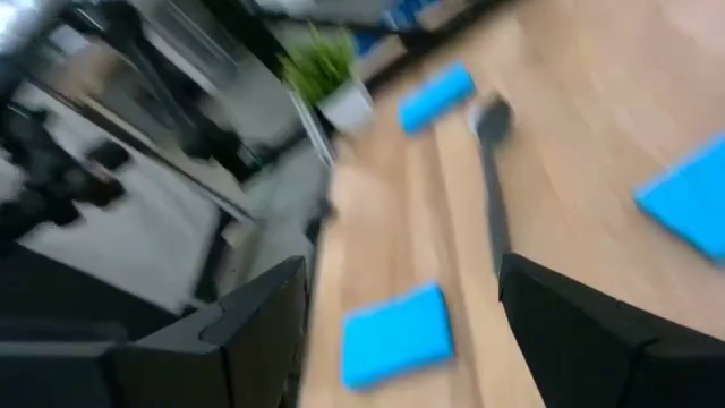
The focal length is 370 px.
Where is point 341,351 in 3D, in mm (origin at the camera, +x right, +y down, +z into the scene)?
(-22, 141, 353)

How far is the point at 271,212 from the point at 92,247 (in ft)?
3.57

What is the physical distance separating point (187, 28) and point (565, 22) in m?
5.35

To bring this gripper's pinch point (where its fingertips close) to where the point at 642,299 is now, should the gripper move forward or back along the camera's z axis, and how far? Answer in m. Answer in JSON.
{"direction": "forward", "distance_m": 0.110}

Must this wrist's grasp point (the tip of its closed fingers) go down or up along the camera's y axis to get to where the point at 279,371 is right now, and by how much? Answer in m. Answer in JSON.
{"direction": "down", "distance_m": 0.019}

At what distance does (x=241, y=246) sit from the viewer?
259.4 centimetres

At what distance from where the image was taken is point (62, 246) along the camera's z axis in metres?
1.75

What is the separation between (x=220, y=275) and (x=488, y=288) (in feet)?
8.05

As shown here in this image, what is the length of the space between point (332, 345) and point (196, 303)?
2139 millimetres

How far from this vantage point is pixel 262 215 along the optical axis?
2715 millimetres

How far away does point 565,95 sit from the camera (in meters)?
0.35

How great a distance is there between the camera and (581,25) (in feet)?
1.29

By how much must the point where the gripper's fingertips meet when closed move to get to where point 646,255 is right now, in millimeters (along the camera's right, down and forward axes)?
(171, 13, 122)

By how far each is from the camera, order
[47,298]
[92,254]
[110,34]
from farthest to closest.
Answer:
[92,254], [47,298], [110,34]

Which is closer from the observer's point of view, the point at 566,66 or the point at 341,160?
the point at 566,66

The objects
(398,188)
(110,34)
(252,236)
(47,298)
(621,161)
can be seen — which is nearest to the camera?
(621,161)

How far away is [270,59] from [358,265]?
1.224ft

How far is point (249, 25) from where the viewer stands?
21.50 inches

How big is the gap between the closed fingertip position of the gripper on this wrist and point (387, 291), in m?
0.26

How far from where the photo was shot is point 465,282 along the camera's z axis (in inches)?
12.11

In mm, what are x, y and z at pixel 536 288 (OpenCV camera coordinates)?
(40, 19, 85)

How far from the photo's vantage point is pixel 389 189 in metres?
0.45

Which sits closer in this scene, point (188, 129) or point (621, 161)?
point (621, 161)

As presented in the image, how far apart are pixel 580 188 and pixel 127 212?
2368 millimetres

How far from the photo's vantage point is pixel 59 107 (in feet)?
6.81

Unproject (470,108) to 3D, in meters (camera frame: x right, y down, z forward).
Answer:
(0.129, -0.118, 0.439)

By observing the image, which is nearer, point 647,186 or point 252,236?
point 647,186
